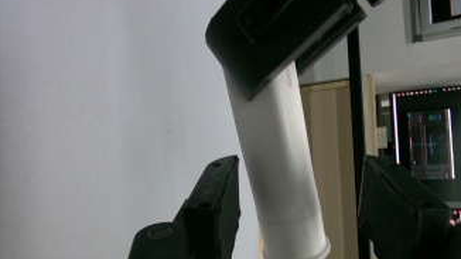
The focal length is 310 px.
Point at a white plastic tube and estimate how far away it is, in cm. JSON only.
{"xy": [269, 116], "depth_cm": 9.7}
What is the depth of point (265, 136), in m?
0.099
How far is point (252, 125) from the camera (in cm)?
9.9
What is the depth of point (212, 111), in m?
0.317
